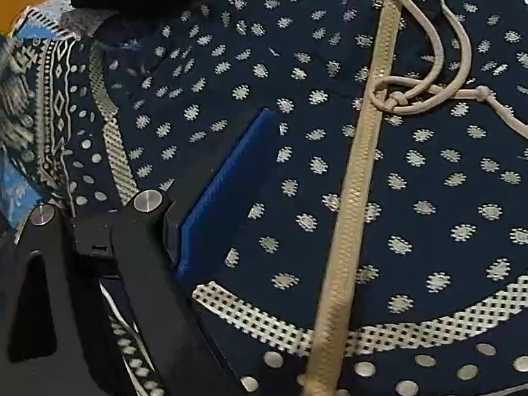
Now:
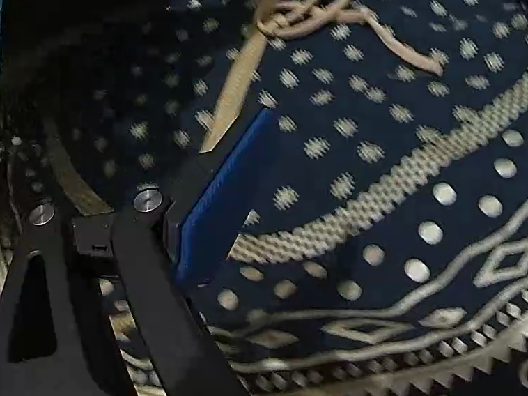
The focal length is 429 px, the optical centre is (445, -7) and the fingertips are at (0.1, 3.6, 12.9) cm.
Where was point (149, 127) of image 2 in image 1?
[266, 207]
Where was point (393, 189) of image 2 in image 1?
out of view
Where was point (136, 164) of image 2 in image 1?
[256, 246]
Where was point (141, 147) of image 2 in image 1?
[260, 229]
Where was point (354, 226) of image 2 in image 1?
[516, 307]
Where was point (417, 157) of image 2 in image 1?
out of view
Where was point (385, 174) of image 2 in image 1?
out of view
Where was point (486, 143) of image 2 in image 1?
out of view
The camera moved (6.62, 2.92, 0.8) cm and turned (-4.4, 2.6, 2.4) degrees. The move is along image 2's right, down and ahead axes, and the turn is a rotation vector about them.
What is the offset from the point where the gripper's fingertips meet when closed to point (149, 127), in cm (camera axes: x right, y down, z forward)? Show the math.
Same point in image 1: (266, 207)
Lens distortion: too large to triangulate
Estimated depth ≈ 19.1 cm
Right of the camera ≈ -16.7 cm
Down from the camera ≈ 7.5 cm
From the fingertips = (right, down, depth) - fingertips = (-16.7, 7.5, 19.1) - (0.1, 3.6, 12.9) = (-16.8, 3.9, 6.2) cm
Between the fingers? no
